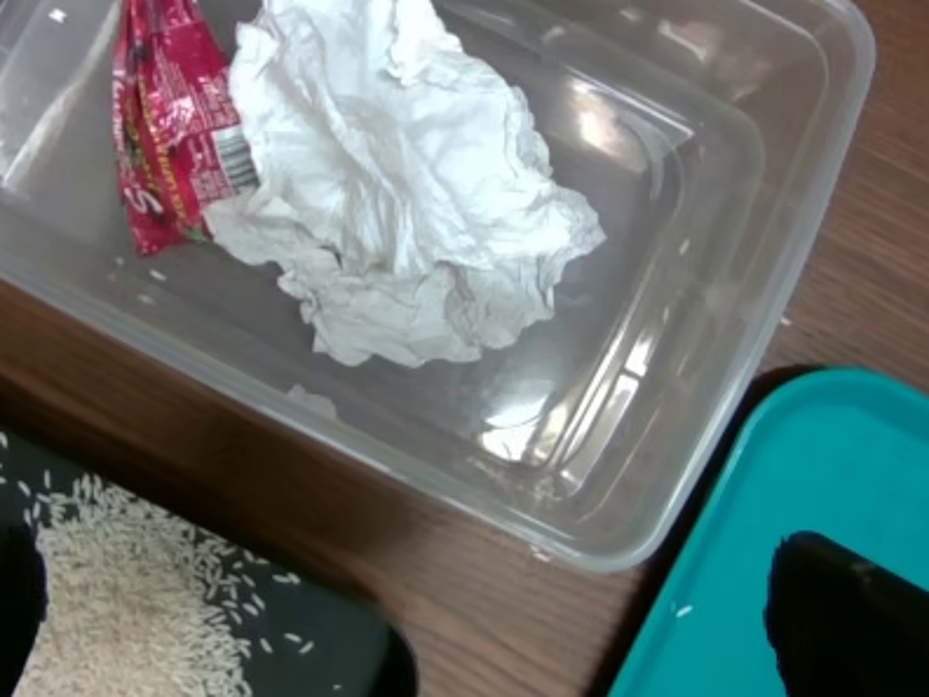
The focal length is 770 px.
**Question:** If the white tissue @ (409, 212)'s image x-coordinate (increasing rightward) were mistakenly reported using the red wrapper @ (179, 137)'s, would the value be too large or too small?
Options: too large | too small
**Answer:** too small

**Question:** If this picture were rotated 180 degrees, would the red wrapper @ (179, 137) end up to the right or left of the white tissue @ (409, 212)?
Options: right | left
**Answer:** right

